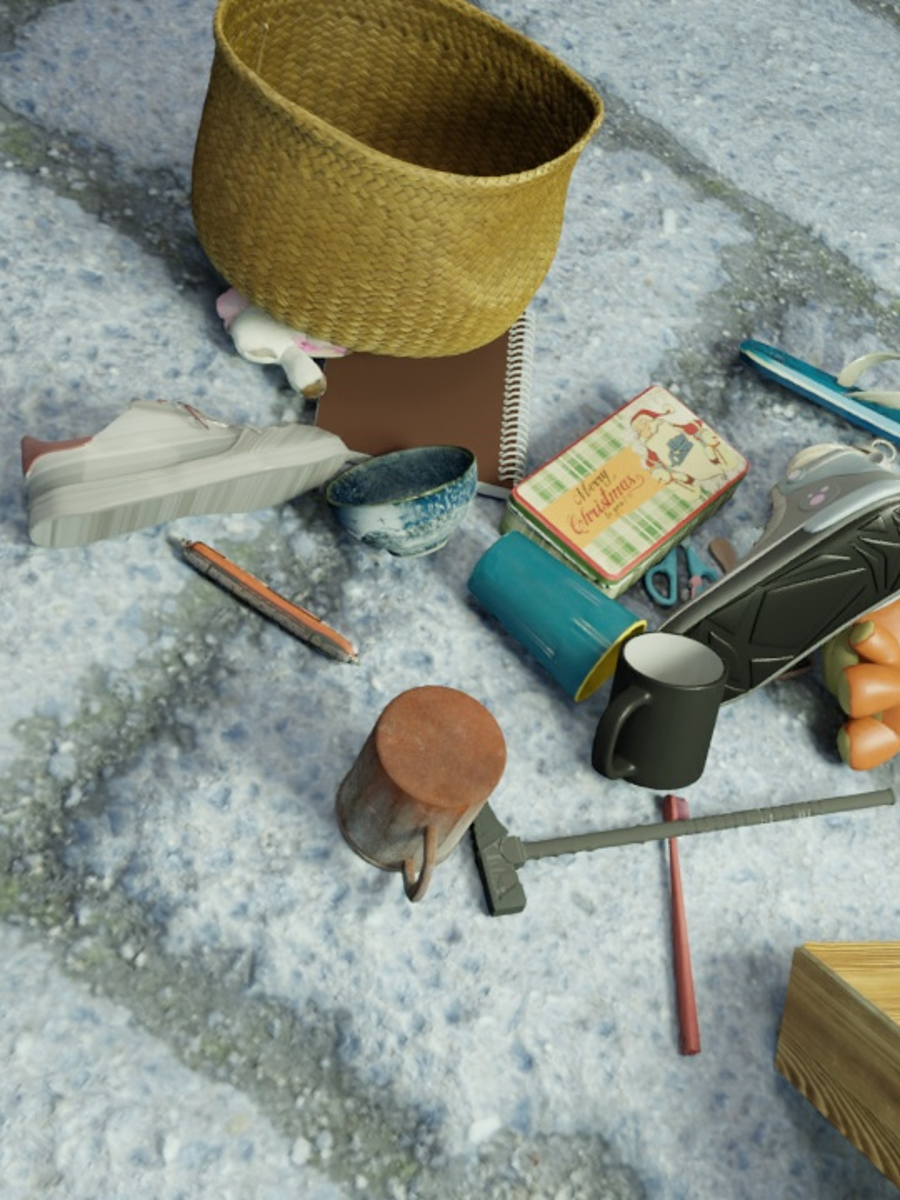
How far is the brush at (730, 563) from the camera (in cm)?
124.7
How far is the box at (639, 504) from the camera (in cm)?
123.4
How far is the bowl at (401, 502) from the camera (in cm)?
113.6
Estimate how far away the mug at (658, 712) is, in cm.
108.1
